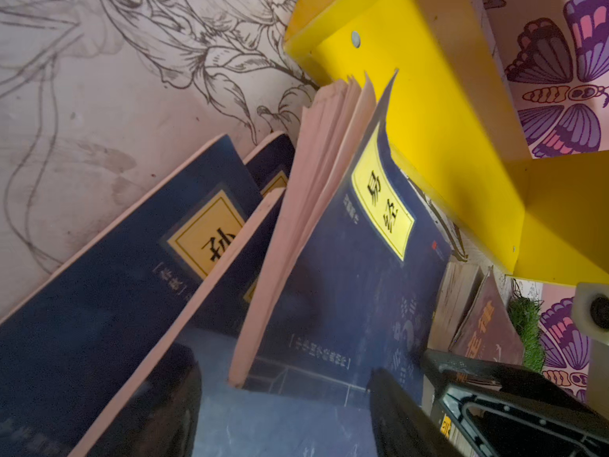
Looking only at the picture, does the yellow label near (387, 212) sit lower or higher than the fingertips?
higher
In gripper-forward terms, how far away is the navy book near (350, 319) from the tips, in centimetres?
4.2 cm
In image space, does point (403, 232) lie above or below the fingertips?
above
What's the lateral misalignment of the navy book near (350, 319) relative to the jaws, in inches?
right 1.4 in
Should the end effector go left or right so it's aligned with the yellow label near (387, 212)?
right
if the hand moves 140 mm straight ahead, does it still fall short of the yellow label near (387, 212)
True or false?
false
